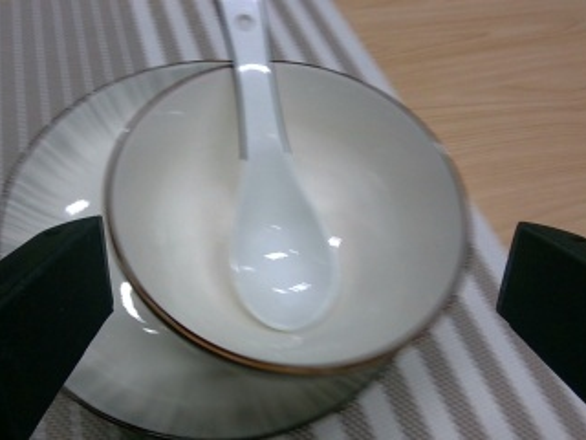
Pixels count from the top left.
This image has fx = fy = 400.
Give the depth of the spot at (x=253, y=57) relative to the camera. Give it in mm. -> The depth is 146 millimeters.
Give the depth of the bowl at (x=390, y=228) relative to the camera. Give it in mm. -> The depth is 159 millimeters.
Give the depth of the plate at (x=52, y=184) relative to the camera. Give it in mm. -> The depth is 170 millimeters.
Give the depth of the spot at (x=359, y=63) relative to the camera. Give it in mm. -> The depth is 278 millimeters.
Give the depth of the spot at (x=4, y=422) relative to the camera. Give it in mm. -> The depth is 55 millimeters.
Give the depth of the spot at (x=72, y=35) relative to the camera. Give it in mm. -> The depth is 252 millimeters.
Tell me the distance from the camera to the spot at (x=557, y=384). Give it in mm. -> About 185 millimeters from the camera.
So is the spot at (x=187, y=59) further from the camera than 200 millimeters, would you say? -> yes
